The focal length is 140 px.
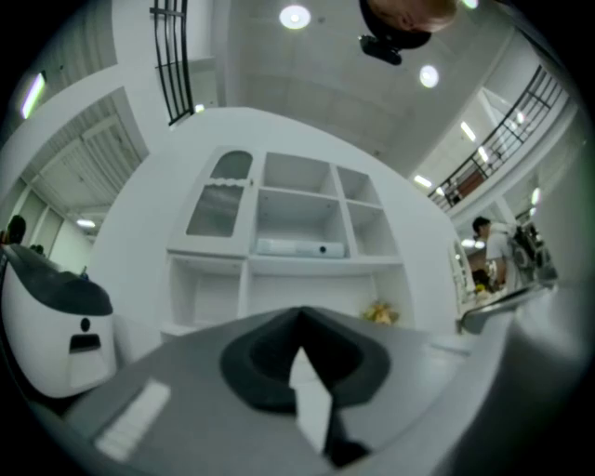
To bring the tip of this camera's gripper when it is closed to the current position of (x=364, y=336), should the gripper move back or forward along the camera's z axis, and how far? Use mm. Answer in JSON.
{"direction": "back", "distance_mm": 55}

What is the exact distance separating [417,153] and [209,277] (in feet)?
20.508

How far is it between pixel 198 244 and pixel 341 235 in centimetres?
57.1

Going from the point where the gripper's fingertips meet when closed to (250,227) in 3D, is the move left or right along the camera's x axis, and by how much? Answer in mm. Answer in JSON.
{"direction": "left", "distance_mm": 180}

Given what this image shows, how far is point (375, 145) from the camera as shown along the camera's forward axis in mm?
4830

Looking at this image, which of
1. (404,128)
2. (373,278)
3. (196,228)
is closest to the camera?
(196,228)

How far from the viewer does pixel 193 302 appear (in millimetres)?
514

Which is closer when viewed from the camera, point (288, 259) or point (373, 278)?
point (288, 259)

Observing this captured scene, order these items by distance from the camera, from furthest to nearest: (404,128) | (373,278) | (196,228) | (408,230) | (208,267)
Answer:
(404,128) → (408,230) → (373,278) → (208,267) → (196,228)

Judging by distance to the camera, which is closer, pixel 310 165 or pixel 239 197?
pixel 239 197

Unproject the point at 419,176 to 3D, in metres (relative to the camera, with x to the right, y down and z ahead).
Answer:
(4.860, -2.518, 4.338)

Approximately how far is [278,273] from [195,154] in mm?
1275

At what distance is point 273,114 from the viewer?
1.724 metres

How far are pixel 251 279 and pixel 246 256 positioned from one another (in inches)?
7.36

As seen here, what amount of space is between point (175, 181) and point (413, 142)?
647.0 cm

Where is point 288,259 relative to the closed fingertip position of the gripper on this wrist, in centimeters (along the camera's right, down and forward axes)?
(-4.3, 1.9, 36.0)

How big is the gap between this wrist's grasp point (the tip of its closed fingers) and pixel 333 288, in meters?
0.653

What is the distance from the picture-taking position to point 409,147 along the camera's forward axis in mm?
3790

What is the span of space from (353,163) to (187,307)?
1.825 metres

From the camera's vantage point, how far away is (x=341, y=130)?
4451mm

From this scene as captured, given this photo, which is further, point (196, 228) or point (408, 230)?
point (408, 230)

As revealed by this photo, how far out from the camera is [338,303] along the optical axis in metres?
0.672

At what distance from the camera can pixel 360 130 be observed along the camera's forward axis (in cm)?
437.5

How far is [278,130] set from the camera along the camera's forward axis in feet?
4.711

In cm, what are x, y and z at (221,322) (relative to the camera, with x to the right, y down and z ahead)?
(-33.9, 36.8, 51.7)

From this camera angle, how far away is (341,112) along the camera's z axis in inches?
152.16

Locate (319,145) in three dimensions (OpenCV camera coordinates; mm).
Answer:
(232, -1068, 1427)
